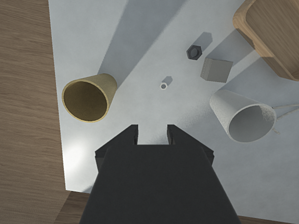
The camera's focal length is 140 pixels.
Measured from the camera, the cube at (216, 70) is 26cm away.
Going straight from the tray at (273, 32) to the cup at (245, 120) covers 17cm.
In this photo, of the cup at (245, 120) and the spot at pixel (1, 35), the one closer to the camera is the cup at (245, 120).
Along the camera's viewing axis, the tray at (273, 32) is 26cm out.
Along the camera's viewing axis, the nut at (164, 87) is 31cm out.
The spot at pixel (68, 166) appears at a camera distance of 43cm.
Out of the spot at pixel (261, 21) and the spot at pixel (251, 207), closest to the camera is the spot at pixel (261, 21).
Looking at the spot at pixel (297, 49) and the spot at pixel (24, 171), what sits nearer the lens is the spot at pixel (297, 49).
